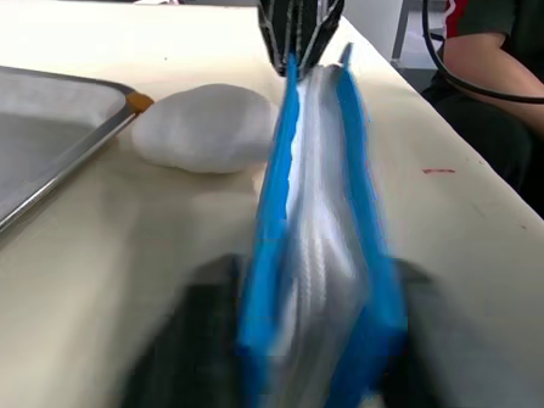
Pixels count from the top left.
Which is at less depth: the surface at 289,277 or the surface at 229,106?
The surface at 289,277.
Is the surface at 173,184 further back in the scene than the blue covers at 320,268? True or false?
True.
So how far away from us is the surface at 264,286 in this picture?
About 0.075 m.
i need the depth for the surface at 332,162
About 0.116 m.
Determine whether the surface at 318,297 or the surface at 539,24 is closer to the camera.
The surface at 318,297.
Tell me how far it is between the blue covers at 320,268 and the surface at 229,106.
About 0.188 m.
